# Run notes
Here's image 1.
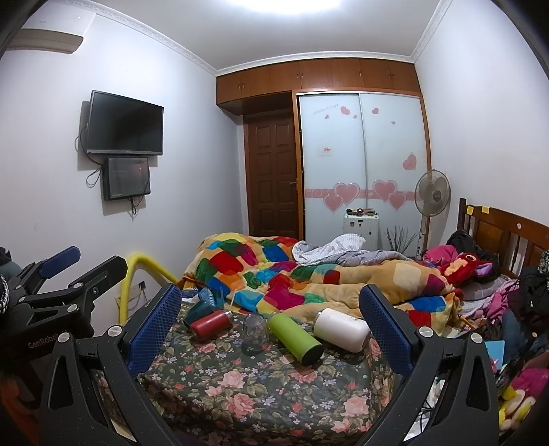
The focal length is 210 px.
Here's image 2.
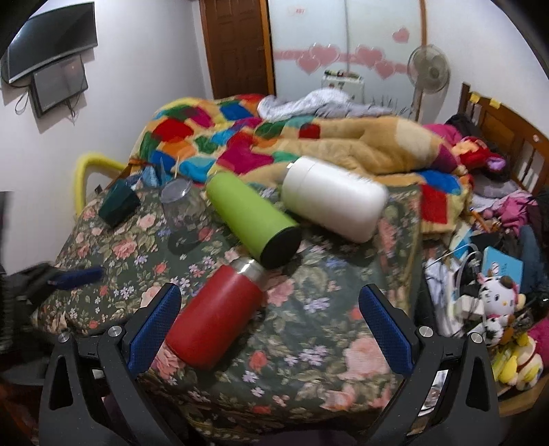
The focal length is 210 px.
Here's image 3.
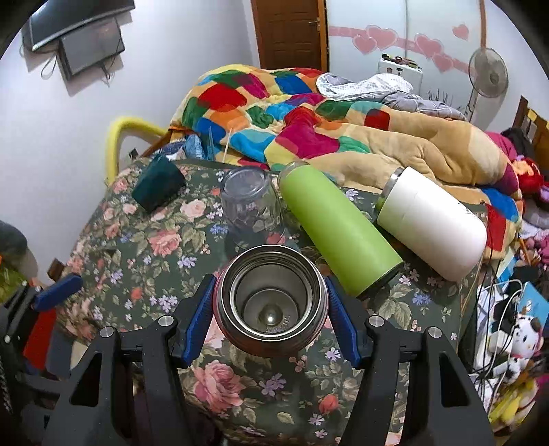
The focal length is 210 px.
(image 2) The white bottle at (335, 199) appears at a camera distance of 0.25 m.
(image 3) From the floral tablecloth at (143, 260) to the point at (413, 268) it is 0.38 m.
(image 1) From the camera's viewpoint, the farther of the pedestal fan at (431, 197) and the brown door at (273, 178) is the brown door.
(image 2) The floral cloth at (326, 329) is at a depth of 0.21 m.
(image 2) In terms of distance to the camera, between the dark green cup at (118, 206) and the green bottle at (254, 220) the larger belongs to the dark green cup.
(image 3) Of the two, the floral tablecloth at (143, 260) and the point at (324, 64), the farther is the point at (324, 64).
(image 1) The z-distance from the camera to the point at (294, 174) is 2.97 m.
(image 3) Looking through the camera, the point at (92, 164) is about 0.90 m away.
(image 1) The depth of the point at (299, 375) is 0.39 m.
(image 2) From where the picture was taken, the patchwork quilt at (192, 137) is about 0.75 m away.
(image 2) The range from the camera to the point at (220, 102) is 0.99 m.
